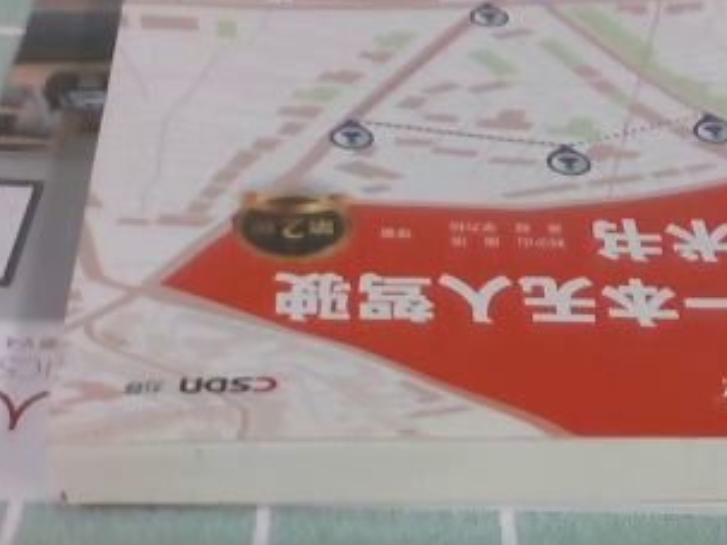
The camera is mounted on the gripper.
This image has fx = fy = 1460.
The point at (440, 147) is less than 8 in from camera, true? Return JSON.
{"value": false}
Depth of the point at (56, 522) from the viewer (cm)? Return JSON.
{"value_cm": 29.8}
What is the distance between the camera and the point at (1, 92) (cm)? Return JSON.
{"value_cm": 42.2}
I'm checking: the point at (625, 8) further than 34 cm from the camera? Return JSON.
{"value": true}
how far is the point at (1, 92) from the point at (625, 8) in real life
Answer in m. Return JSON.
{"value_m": 0.179}
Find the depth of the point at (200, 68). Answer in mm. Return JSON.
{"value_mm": 408}
